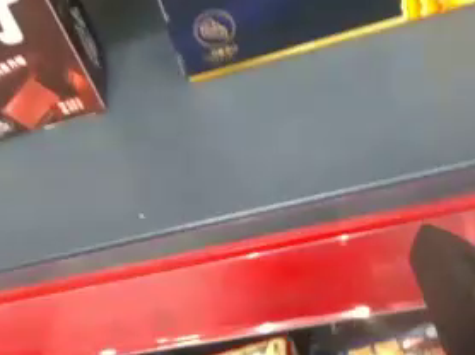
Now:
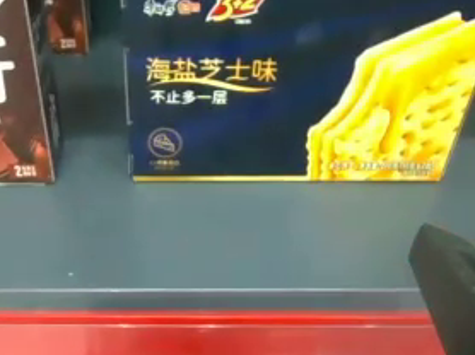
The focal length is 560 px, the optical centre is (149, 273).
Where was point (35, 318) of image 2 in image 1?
[114, 275]
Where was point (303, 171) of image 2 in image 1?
[397, 11]
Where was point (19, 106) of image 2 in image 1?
[39, 39]
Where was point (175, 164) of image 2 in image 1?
[233, 50]
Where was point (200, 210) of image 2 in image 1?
[274, 100]
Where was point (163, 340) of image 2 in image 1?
[256, 271]
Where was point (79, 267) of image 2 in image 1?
[148, 206]
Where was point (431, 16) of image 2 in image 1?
out of view
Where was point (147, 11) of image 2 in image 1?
out of view
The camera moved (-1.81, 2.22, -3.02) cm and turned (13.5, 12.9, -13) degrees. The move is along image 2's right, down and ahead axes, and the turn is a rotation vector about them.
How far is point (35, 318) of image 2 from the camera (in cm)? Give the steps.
Same point in image 1: (114, 275)
Lens distortion: small
Without the rotation = (114, 275) rotated by (-13.5, -12.9, 13) degrees = (-34, 388)
Parallax in y = 388 - 318 = 70 px
Pixels from centre = 388 - 273 = 115 px
Depth = (focal length * move down - pixels from centre * move ahead) / parallax = (560 * 2.22 - 115 * (-3.02)) / 70 = (1243.2 - (-347.3)) / 70 = 1590.5 / 70 = 22.7 cm
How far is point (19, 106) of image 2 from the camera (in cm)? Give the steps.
Same point in image 1: (39, 39)
Lens distortion: small
Without the rotation = (39, 39) rotated by (-13.5, -12.9, 13) degrees = (-44, 141)
Parallax in x = -44 - 19 = -63 px
Pixels from centre = -44 - 149 = -193 px
Depth = (focal length * move right - pixels from centre * move ahead) / parallax = (560 * (-1.81) - (-193) * (-3.02)) / (-63) = (-1013.6 - 582.86) / (-63) = -1596.46 / (-63) = 25.3 cm
